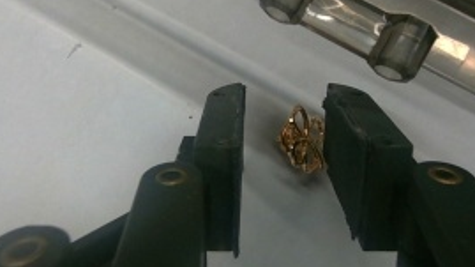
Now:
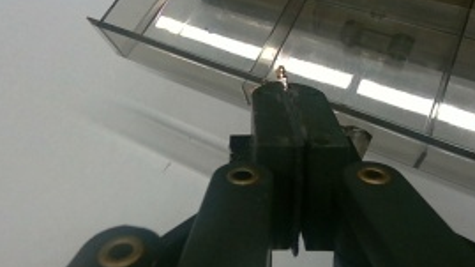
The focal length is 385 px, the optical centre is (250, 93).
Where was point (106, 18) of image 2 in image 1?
out of view
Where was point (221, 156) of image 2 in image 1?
[163, 41]
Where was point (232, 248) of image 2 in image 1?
on the gripper
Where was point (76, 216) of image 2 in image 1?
out of view
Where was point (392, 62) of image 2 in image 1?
out of view
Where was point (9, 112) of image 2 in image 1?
out of view
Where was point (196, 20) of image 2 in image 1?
out of view
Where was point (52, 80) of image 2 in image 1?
out of view
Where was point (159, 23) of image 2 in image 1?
out of view
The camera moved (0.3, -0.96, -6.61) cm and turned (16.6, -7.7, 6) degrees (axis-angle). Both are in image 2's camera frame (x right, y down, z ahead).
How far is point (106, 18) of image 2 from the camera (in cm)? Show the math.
In image 1: out of view, so can't triangulate
Estimated depth ≈ 17.4 cm
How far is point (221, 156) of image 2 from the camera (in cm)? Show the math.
In image 1: (163, 41)
Lens distortion: small
Without the rotation = (163, 41) rotated by (-16.6, 7.7, -6) degrees = (217, 160)
Disparity in x = 217 − 221 = -4 px, too small to triangulate
Estimated depth ≈ 19.3 cm
